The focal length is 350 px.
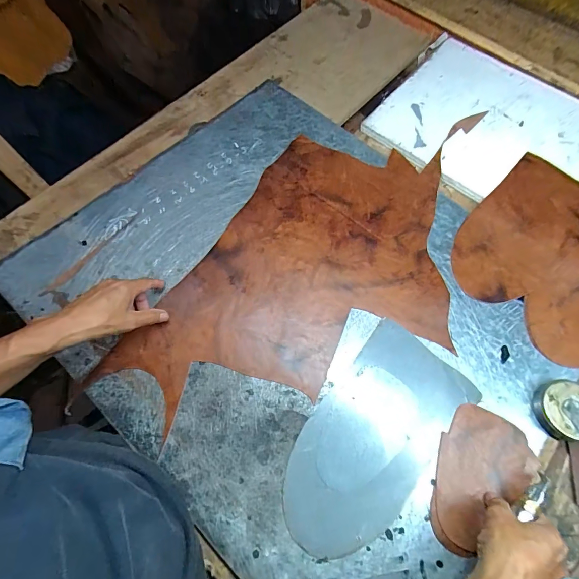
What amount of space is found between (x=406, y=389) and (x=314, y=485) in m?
0.177

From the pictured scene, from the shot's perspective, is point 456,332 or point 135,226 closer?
point 456,332

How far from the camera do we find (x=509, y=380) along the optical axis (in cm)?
49.7

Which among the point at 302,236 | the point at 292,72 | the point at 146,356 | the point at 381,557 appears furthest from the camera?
the point at 292,72

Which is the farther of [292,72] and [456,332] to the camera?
[292,72]

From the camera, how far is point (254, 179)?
0.628 meters

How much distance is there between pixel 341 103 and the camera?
2.404 ft

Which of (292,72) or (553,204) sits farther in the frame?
(292,72)

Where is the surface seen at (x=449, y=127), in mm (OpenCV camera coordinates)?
(305, -309, 658)

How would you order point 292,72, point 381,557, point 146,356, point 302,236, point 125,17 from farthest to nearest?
1. point 125,17
2. point 292,72
3. point 302,236
4. point 146,356
5. point 381,557

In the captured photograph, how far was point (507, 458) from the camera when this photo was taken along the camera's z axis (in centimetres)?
44.4

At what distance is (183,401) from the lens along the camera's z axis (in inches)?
18.57

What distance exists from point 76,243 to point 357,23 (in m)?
0.762

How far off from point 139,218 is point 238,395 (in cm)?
34.3

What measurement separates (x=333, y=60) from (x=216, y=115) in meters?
0.278

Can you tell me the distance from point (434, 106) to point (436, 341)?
46.8 centimetres

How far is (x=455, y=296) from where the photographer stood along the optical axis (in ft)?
1.774

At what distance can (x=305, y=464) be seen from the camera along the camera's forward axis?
0.443 m

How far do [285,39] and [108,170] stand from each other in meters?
0.482

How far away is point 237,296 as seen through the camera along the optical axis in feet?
1.761

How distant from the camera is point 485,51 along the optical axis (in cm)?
71.2

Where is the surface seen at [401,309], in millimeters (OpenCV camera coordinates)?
(172, 31, 532)

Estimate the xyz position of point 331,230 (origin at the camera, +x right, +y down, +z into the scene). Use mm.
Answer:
(71, -100, 584)
